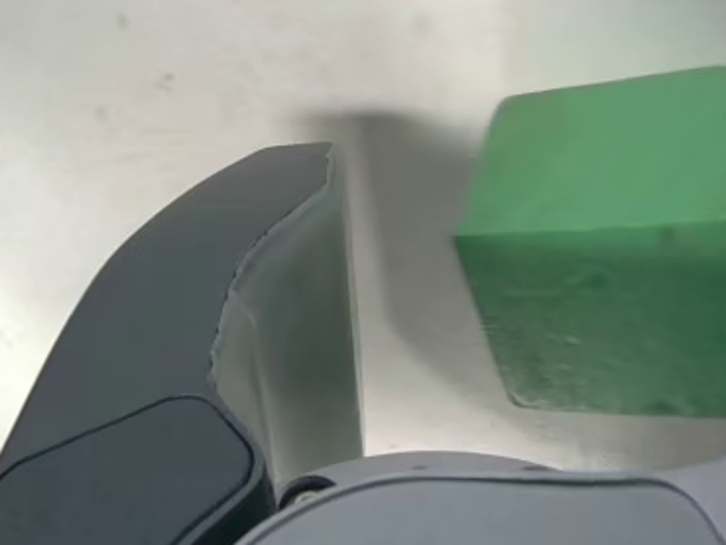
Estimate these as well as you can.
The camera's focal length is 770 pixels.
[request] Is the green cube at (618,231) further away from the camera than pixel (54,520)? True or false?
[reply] true
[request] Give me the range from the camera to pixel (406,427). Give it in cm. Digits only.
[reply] 22.2
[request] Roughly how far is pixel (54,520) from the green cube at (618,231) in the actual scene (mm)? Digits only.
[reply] 73
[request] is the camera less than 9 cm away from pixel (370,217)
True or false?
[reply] false
